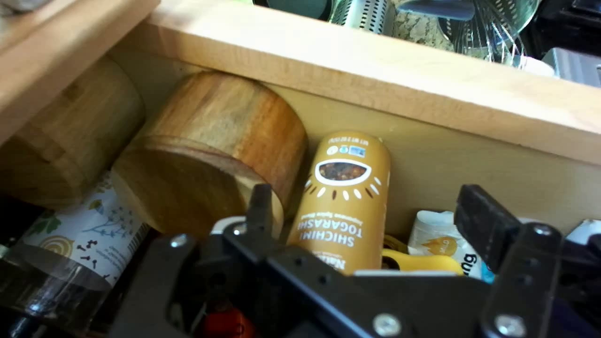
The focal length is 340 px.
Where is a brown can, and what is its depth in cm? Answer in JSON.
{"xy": [345, 202], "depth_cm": 16.3}
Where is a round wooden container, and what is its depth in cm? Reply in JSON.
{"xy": [220, 127], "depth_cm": 16.2}
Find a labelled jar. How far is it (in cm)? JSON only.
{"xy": [84, 244], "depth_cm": 21.7}
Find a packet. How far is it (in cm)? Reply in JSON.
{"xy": [437, 232], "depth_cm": 23.9}
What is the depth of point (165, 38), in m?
0.178
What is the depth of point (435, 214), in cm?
23.6
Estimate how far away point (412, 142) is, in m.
0.195
